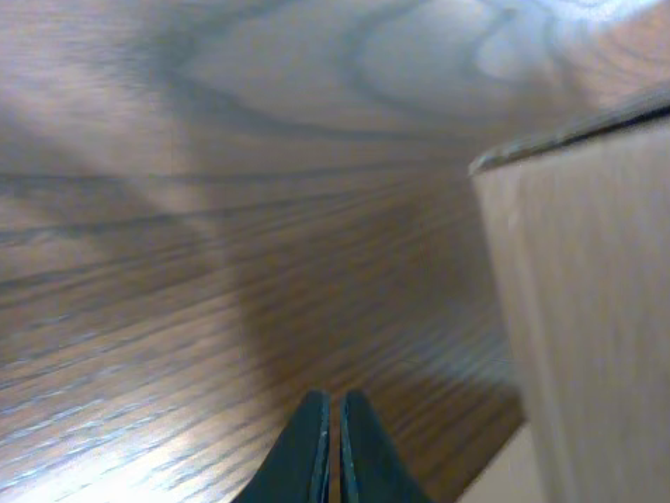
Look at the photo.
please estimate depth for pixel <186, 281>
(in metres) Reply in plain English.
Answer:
In camera coordinates, pixel <186, 281> has a depth of 0.148 m.
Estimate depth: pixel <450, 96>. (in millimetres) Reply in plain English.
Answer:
The distance from the camera to pixel <450, 96> is 270 mm.
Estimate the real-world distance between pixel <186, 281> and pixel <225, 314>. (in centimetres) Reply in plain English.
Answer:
In the real scene, pixel <186, 281> and pixel <225, 314> are separated by 1.7 cm, point to point.
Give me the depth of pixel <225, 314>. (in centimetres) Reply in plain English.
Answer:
In this image, the depth of pixel <225, 314> is roughly 15.5 cm.
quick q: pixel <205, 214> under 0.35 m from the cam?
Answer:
Yes.
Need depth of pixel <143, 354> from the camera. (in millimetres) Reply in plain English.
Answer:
Pixel <143, 354> is at a depth of 136 mm.
